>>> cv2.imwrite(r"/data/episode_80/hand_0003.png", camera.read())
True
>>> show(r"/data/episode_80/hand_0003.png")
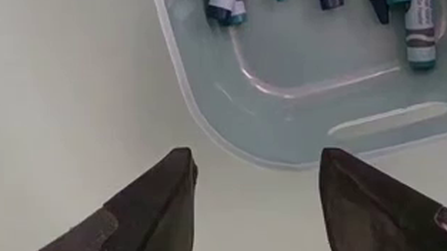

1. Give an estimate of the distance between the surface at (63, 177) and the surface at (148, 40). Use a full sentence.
Measured in 3D, the distance from the surface at (63, 177) to the surface at (148, 40) is 6.4 centimeters.
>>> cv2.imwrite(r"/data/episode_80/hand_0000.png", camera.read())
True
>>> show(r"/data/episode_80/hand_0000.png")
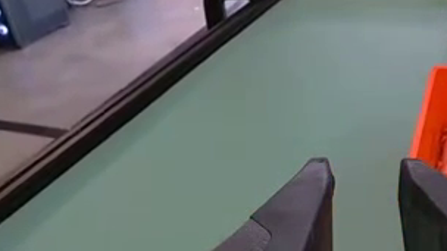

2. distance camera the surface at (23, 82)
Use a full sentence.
The distance between the lens and the surface at (23, 82) is 268.9 centimeters.
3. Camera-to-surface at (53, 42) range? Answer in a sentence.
The distance between the camera and the surface at (53, 42) comes out to 315.6 centimeters.
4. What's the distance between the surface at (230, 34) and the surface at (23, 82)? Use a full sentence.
The estimated distance from the surface at (23, 82) to the surface at (230, 34) is 229.3 centimeters.
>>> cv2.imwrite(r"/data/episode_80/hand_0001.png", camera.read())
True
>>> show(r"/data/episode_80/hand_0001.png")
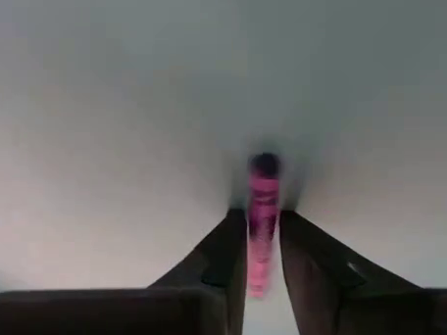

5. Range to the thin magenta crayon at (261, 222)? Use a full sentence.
Relative to the camera, the thin magenta crayon at (261, 222) sits at a depth of 10.5 centimeters.
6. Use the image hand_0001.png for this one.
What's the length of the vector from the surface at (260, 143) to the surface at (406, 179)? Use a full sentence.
The distance separating the surface at (260, 143) and the surface at (406, 179) is roughly 4.2 centimeters.
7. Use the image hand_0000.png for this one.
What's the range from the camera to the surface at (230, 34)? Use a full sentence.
The surface at (230, 34) has a depth from the camera of 63.8 centimeters.
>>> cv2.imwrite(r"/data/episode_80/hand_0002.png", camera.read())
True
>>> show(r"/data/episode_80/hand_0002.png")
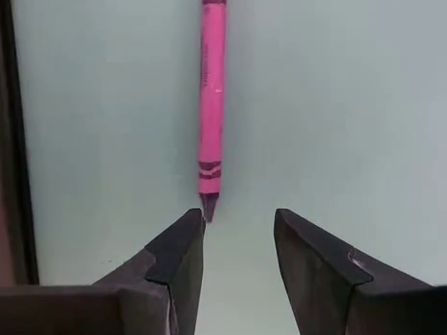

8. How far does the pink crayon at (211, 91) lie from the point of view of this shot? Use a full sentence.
The pink crayon at (211, 91) appears at a camera distance of 11.5 centimeters.
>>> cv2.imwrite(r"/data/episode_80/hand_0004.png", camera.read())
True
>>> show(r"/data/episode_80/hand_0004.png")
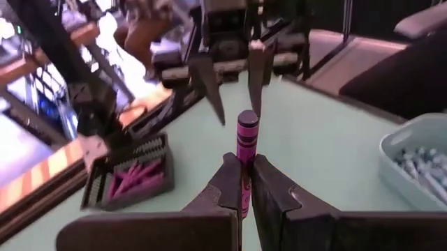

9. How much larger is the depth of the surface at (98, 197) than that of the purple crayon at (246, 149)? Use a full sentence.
The difference in camera distance, the surface at (98, 197) minus the purple crayon at (246, 149), is 30.6 centimeters.
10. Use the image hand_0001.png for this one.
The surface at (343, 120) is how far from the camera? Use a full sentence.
The camera sees the surface at (343, 120) at a depth of 7.5 centimeters.
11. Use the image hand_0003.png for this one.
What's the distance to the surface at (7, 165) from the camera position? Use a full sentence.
The distance between the lens and the surface at (7, 165) is 18.4 centimeters.
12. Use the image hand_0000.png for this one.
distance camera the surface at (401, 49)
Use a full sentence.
The distance from the camera to the surface at (401, 49) is 52.2 centimeters.
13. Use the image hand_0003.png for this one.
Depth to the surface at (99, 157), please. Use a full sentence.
The camera sees the surface at (99, 157) at a depth of 18.2 centimeters.
